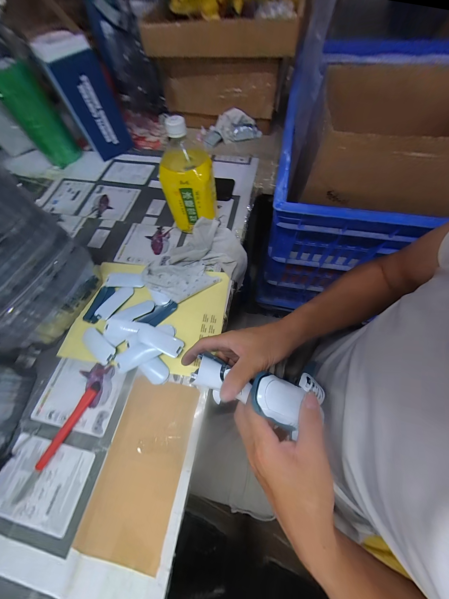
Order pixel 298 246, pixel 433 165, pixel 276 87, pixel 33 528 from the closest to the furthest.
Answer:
pixel 33 528 < pixel 433 165 < pixel 298 246 < pixel 276 87

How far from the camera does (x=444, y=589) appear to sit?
145 mm

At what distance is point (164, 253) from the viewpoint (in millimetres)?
454

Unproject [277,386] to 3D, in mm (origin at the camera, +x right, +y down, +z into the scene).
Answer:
(64, 107, 246)

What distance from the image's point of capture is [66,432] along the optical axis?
1.017ft

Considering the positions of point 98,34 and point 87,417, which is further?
point 98,34

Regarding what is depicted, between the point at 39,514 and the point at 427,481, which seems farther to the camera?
the point at 39,514

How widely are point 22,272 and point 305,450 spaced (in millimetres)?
429

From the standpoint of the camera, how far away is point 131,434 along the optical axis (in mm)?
310

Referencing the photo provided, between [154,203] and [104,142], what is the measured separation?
259mm

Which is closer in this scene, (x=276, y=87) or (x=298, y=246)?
(x=298, y=246)

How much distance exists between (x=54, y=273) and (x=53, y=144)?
53.2 centimetres

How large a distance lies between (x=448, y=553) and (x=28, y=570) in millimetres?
434

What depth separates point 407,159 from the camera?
0.325 meters

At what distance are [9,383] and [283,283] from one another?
629mm

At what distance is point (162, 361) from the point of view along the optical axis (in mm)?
347

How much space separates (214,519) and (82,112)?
1.170 metres

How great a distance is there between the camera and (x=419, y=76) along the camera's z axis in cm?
44.4

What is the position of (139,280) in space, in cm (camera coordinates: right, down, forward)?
(-17.7, -3.9, 41.8)

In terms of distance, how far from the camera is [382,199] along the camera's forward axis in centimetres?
39.4

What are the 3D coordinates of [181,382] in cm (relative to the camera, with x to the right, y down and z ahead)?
(-7.1, 13.6, 33.1)

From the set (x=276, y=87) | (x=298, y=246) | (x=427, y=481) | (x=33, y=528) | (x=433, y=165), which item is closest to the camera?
(x=427, y=481)

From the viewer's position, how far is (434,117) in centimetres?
51.7
